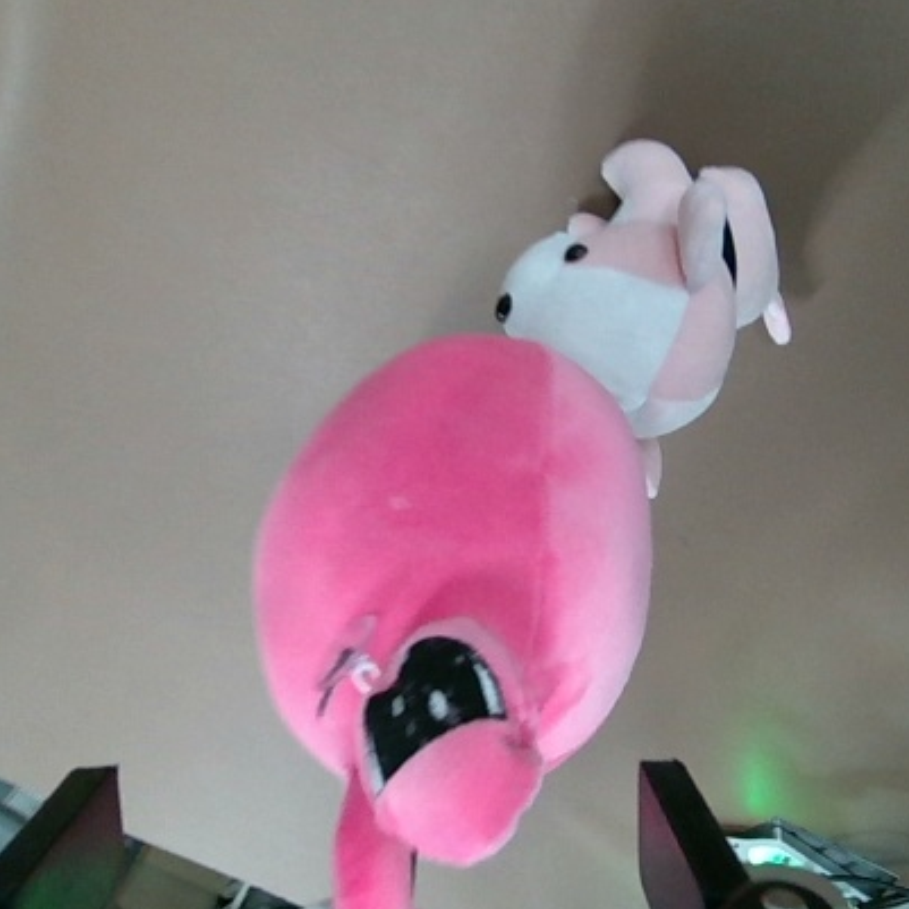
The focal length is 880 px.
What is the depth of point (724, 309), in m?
0.40
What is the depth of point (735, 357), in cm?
56.6
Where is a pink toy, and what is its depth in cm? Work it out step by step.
Pixel: (456, 538)
Edges: (270, 690), (641, 632)
Size in pixels = √((641 − 270)² + (690 − 632)²) = 376 px
Real size ≈ 13.1 cm
Distance = focal length × real size ÷ size in pixels = 880 × 13.1 ÷ 376 = 30.7 cm
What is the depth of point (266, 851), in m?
1.27
